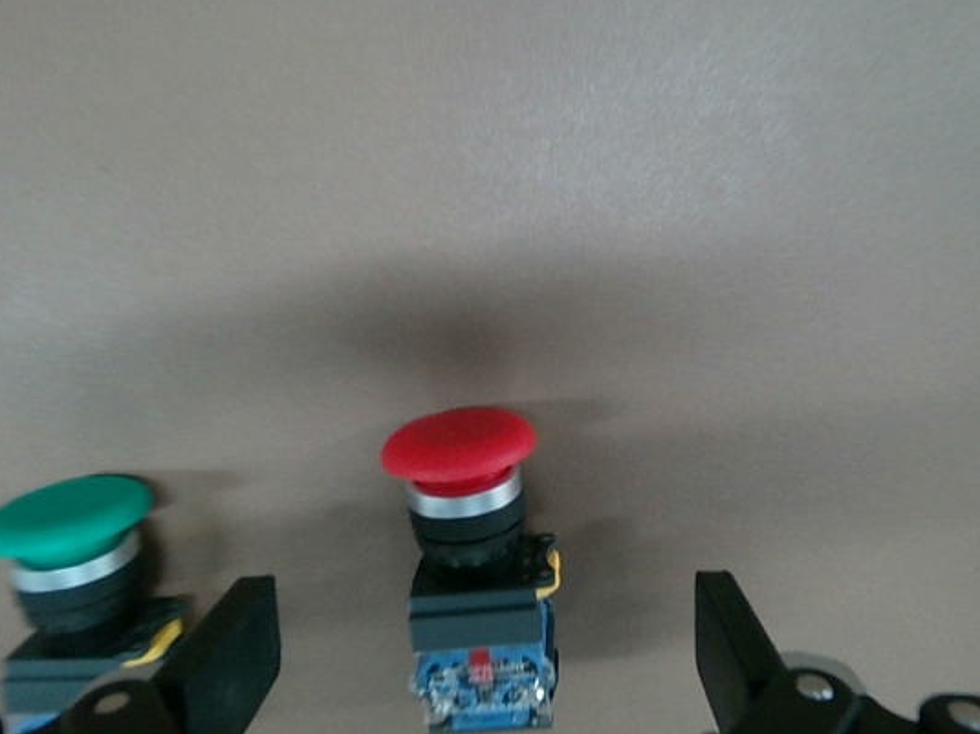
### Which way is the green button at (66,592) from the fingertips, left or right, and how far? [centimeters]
Left by 11.1 cm

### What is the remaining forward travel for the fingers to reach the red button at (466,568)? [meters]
0.023 m

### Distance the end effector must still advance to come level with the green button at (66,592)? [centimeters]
2.0 cm

